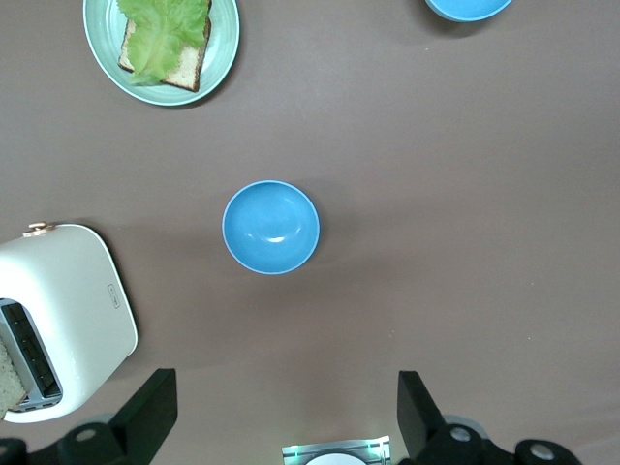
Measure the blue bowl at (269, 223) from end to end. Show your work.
Real size ≈ 13.6 cm
Edge pixels: (222, 227), (319, 227)
Size in the image = 319 − 222 = 97 px
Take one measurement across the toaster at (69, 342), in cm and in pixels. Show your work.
Real size ≈ 25.8 cm
Edge pixels: (62, 223), (73, 411)
Size in the image = √((73 − 62)² + (411 − 223)²) = 188 px
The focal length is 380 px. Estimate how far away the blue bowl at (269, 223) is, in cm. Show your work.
Distance from the camera = focal length × real size / size in the image = 380 × 13.6 / 97 = 53.3 cm
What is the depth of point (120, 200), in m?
0.562
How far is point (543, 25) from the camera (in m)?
0.504
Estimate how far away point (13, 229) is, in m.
0.572
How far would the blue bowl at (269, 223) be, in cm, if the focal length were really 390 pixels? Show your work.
Distance from the camera = focal length × real size / size in the image = 390 × 13.6 / 97 = 54.7 cm
